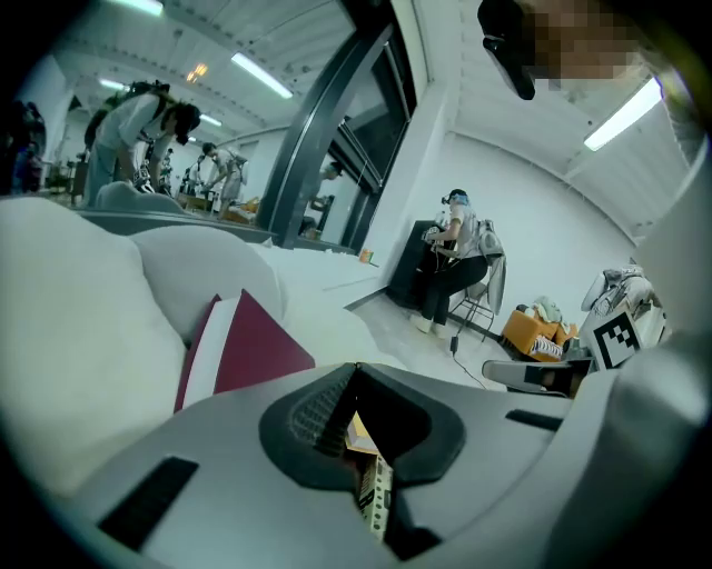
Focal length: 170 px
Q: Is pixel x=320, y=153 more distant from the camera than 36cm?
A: Yes
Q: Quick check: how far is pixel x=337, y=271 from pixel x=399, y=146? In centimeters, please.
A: ~142.6cm
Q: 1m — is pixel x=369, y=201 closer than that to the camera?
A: No
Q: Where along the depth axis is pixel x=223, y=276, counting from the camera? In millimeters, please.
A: ~207mm
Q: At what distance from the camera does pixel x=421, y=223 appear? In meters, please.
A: ~1.929m
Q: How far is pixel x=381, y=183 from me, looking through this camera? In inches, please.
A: ~56.4in
